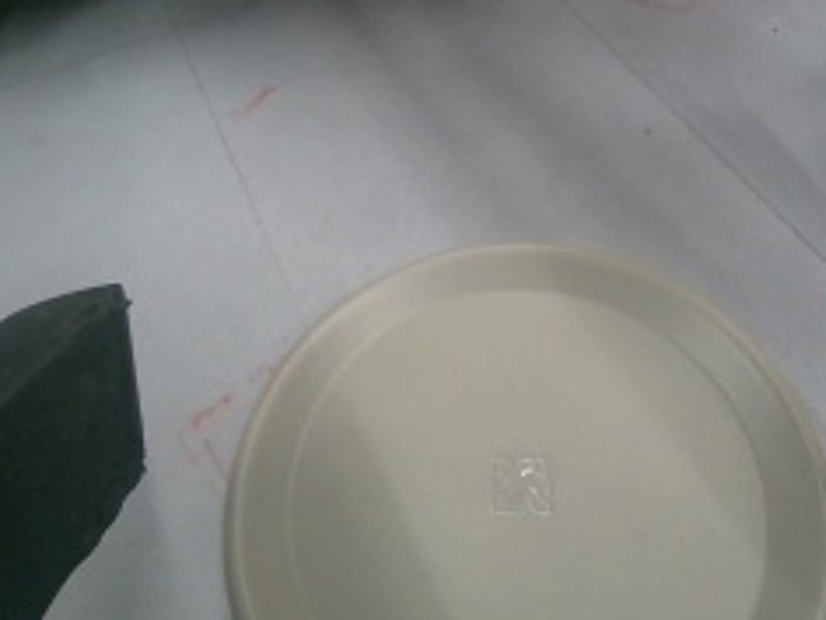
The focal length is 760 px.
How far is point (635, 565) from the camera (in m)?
0.095
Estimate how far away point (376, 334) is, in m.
0.118
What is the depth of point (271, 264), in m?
0.152
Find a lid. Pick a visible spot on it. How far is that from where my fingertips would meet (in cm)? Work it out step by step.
Where the fingertips would meet: pixel (503, 310), depth ≈ 11.2 cm
Lid: pixel (533, 502), depth ≈ 10.1 cm
Forward = object depth - fingertip depth = 10.1 - 11.2 = -1.1 cm
Right of the fingertips ≈ 0.3 cm
Down from the fingertips ≈ 2.5 cm
Total distance = sqrt(forward^2 + right^2 + down^2) = sqrt((-1.1)^2 + 0.3^2 + 2.5^2) = 2.7 cm
